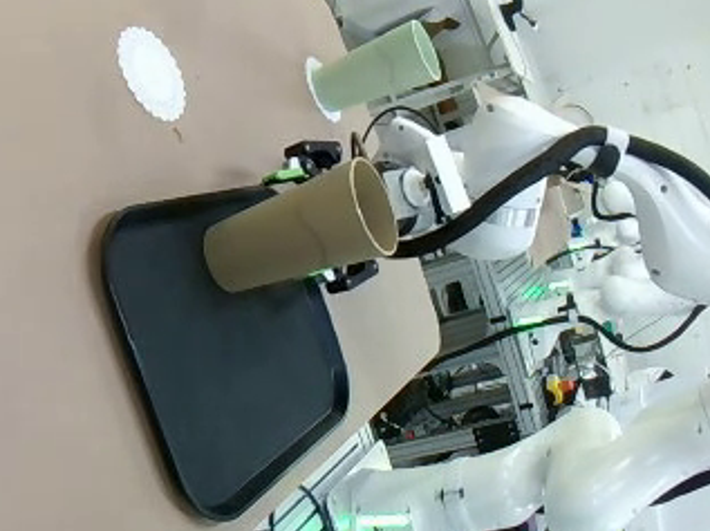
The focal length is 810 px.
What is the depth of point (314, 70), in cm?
105.8
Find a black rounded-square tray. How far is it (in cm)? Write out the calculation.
Location: (243, 379)
Endpoints: (178, 199), (279, 475)
Size in the image = √((279 − 178)² + (475 − 199)²) = 294 px
Real size ≈ 26.5 cm
Distance from the camera = focal length × real size / size in the image = 810 × 26.5 / 294 = 73.0 cm
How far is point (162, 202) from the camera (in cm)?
66.5
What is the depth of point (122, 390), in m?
0.593
